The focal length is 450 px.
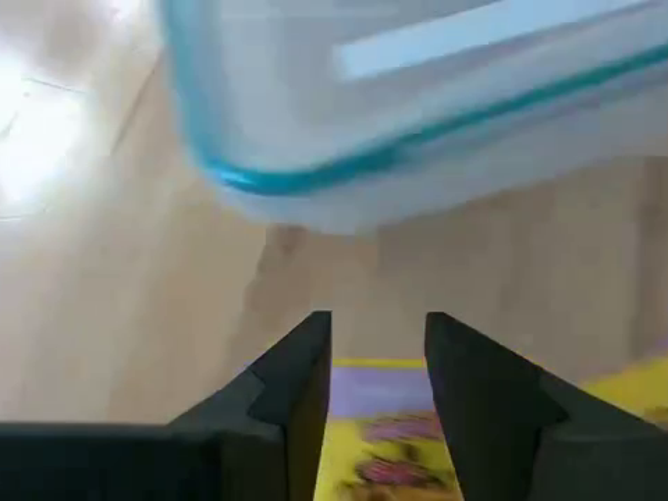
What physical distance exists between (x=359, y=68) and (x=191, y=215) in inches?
3.95

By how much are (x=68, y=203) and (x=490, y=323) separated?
191 mm

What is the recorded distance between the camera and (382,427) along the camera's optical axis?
0.149m

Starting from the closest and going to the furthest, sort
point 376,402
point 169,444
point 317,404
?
1. point 169,444
2. point 317,404
3. point 376,402

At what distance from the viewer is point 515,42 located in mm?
199

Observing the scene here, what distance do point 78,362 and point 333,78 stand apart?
0.162 meters

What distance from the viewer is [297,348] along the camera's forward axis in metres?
0.083

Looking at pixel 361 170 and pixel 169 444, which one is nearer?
pixel 169 444

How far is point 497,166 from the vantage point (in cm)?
18.0

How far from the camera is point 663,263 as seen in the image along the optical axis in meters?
0.155

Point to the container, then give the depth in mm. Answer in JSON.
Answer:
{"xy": [446, 96], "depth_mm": 194}

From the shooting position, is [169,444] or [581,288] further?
[581,288]

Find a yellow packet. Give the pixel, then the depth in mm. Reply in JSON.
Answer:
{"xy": [373, 432], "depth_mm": 148}

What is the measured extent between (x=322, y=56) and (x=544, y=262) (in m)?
0.135

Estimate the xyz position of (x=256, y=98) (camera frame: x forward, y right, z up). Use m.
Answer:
(0.205, -0.035, 0.069)

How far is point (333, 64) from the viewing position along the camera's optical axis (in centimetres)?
20.9

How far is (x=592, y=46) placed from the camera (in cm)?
19.2

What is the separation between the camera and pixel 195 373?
6.65 inches

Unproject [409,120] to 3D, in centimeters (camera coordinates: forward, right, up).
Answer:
(19.2, 3.2, 5.5)
